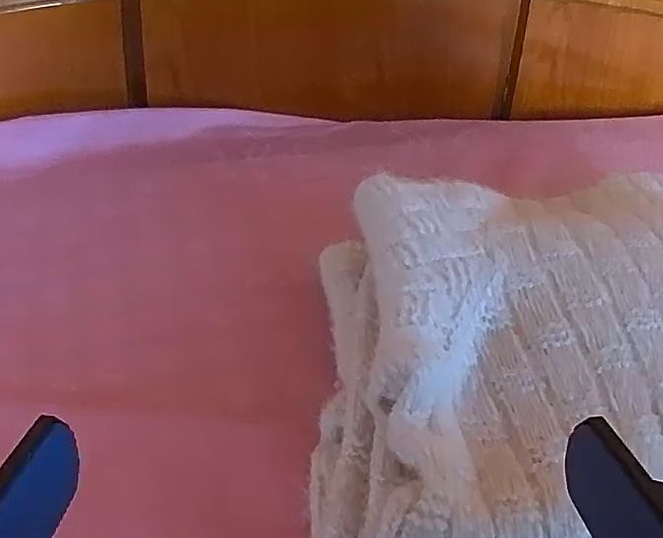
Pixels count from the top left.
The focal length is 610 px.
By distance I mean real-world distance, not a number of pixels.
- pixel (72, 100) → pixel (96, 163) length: 5 inches
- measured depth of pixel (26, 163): 18 inches
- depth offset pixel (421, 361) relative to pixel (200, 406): -3 inches
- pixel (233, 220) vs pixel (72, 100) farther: Pixel (72, 100)
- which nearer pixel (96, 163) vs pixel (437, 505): Pixel (437, 505)
